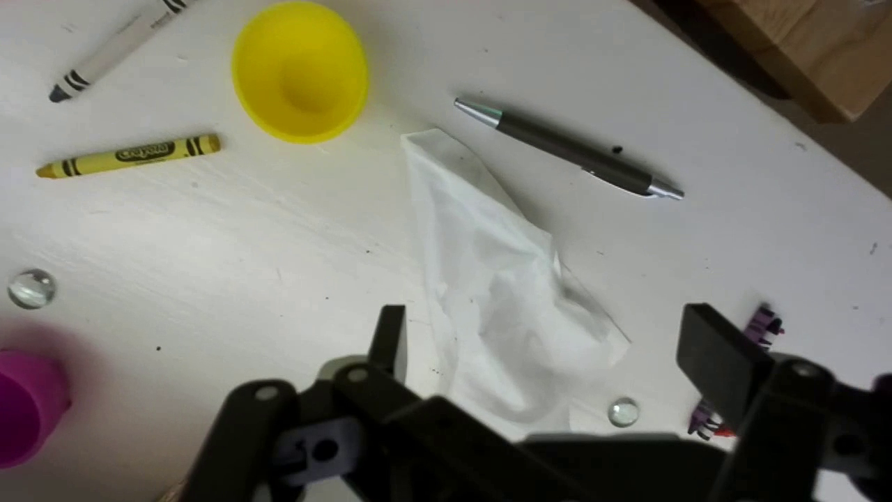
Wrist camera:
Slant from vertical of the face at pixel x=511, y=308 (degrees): 87 degrees
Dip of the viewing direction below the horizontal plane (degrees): 75 degrees
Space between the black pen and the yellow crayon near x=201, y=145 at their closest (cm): 12.1 cm
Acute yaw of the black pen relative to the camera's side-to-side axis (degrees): 24 degrees
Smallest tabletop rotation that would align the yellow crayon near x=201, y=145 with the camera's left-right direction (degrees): 10 degrees
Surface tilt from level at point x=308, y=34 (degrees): 55 degrees
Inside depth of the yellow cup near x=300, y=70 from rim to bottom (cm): 3.0 cm
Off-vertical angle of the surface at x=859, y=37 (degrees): 89 degrees
